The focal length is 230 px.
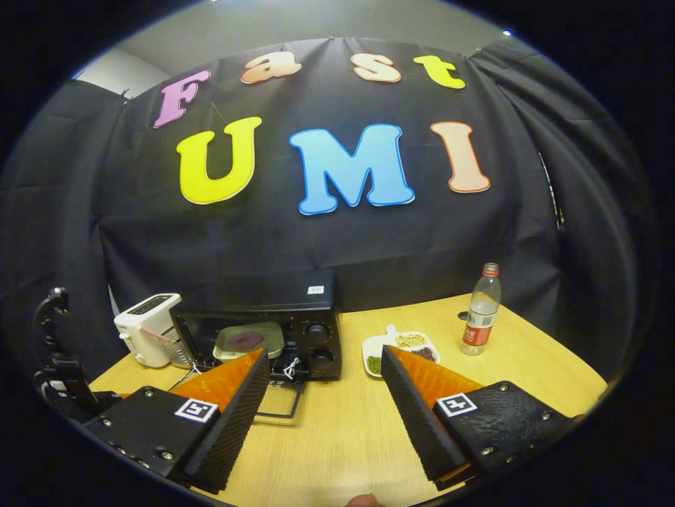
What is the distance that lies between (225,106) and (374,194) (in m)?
0.649

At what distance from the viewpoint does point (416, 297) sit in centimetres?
76.2

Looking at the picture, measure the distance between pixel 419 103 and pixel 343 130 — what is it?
1.080 ft

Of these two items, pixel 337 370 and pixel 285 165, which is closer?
pixel 337 370

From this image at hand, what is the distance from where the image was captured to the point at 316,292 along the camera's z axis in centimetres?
45.4

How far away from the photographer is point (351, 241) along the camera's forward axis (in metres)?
0.707

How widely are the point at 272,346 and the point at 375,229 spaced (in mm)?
484

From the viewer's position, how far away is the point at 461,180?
0.675 metres

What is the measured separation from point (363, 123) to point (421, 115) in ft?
0.731

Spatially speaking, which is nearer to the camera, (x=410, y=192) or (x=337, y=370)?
(x=337, y=370)

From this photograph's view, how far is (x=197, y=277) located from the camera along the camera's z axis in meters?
0.725

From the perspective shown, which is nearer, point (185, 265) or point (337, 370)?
point (337, 370)

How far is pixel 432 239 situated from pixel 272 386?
2.204 ft

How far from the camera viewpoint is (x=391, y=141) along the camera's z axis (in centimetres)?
63.6

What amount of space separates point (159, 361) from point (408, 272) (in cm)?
82.3

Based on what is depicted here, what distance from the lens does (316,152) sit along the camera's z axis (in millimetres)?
633

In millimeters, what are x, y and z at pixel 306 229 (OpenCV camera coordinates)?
(-95, -86, 696)

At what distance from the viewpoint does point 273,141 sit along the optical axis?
24.38 inches

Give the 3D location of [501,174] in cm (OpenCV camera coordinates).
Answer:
(66.0, -35.7, 66.7)

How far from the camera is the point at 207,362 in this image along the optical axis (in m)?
0.371

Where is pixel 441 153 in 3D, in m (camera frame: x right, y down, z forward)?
(0.366, -0.391, 0.649)
